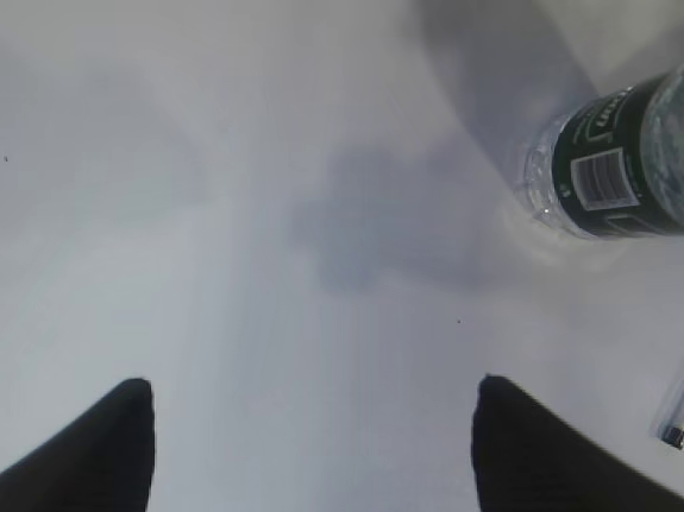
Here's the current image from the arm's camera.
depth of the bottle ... 0.211 m
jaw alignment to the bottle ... Right by 0.104 m; up by 0.029 m
